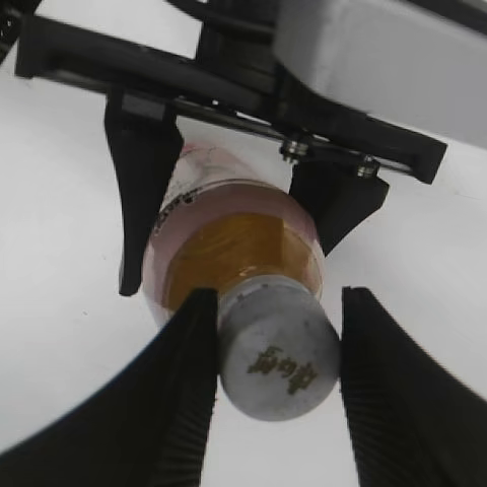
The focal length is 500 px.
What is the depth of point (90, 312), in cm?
31.8
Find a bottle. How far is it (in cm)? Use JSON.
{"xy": [230, 233], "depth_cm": 14.0}
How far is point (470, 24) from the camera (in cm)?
9.6
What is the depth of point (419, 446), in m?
0.062
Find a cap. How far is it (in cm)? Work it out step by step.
Pixel: (278, 339)
Opposite edges: (279, 275), (279, 420)
Apparent size = 420 - 275 = 145 px
Real size ~ 3.3 cm
Depth = focal length * real size / apparent size = 500 * 3.3 / 145 = 11.4 cm
